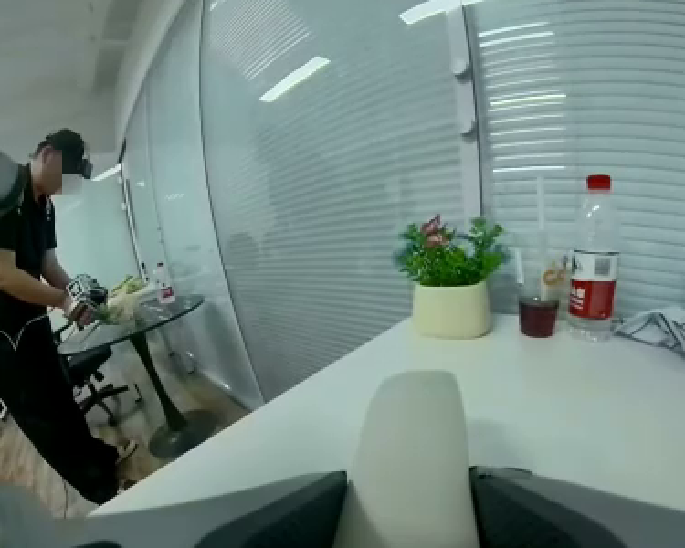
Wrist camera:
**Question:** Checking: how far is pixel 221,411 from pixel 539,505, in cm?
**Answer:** roughly 208.3 cm

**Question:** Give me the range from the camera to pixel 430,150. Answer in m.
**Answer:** Somewhere near 0.495 m.

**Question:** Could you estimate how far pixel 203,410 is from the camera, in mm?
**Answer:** The camera is 1662 mm from pixel 203,410.

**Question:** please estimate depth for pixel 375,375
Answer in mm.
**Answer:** I'd estimate 304 mm.

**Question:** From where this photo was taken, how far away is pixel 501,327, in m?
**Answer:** Close to 0.371 m.

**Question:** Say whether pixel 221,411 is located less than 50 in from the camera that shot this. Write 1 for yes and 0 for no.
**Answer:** 0

